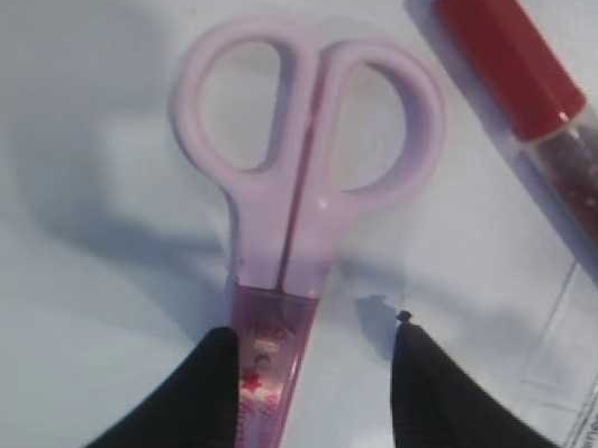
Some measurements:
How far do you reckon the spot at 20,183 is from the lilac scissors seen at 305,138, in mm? Around 61 millimeters, point to point.
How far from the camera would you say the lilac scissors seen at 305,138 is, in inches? Its depth is about 4.5 inches.
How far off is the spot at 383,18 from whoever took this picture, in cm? The camera is 10.8 centimeters from the spot at 383,18.
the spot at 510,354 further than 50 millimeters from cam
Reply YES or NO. YES.
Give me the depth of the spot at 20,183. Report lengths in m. 0.118 meters, roughly.
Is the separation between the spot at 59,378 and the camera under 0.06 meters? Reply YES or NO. NO.
